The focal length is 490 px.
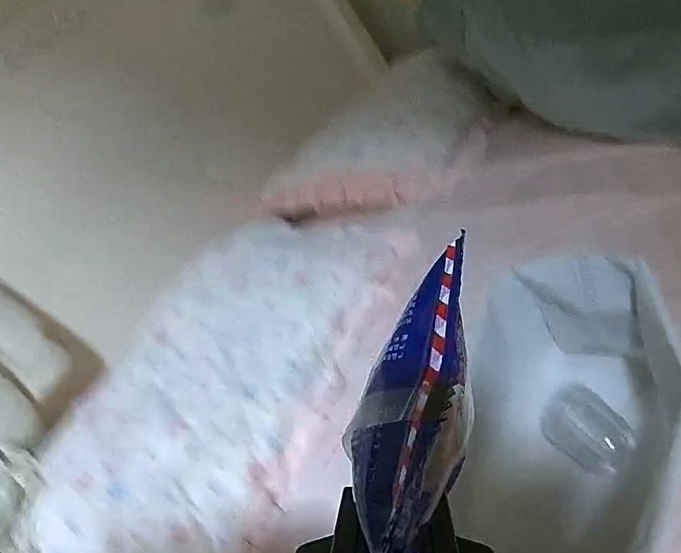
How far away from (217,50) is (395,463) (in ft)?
3.269

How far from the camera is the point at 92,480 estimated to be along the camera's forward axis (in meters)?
0.437

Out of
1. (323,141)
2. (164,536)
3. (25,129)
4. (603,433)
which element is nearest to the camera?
(603,433)

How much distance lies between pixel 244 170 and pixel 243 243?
0.311m

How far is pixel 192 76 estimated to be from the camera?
859mm

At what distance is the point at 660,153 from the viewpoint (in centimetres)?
49.1

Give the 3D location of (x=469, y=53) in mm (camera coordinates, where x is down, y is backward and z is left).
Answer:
(-376, -723, -197)

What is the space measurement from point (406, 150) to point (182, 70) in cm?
46.3

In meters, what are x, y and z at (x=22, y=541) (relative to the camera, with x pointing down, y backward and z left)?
(0.257, -0.385, 0.357)

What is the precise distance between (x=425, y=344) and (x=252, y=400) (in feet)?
1.293

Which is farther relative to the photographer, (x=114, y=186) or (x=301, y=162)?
(x=301, y=162)

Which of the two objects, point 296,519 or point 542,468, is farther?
point 296,519

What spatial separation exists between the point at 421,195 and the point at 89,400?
54.5cm

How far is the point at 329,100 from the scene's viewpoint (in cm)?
111.3

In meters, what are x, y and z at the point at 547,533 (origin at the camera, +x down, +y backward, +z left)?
(0.152, -0.244, -0.124)

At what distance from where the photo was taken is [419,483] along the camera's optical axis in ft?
0.274

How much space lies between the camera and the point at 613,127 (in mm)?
550

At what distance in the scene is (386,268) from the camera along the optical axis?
22.85 inches

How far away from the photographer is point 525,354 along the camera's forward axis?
0.326 m

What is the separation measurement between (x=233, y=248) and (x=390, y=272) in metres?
0.227

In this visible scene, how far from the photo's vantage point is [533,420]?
310mm

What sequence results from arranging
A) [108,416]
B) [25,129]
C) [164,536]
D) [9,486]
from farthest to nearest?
[25,129], [108,416], [9,486], [164,536]
